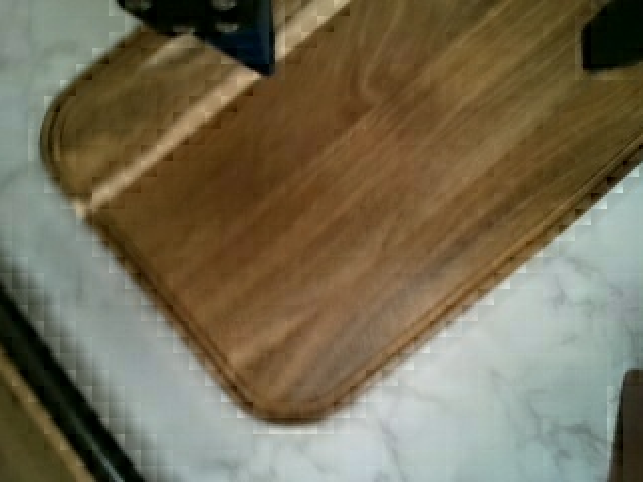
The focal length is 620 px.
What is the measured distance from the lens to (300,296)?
429 mm

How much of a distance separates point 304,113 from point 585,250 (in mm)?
221

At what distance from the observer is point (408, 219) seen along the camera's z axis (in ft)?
1.42

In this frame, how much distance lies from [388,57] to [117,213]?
0.743 ft

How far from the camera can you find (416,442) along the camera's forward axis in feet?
1.41

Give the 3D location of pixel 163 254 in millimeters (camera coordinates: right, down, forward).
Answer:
(-112, 9, 436)

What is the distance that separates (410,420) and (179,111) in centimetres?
27.5

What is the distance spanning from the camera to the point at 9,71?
0.47m

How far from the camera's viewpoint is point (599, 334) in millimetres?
437

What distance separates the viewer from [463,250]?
1.415ft

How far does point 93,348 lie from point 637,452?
0.37m

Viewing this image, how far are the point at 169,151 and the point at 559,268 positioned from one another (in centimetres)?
29.0

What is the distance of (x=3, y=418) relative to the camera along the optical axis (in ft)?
1.24

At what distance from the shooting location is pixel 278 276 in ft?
1.41

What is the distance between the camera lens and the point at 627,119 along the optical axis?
44.3 centimetres

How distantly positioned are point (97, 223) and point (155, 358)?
0.348ft

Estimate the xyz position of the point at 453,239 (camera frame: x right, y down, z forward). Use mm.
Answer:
(91, -1, 432)

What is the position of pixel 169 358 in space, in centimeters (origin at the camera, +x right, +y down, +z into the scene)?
(-10.8, 8.4, 43.9)
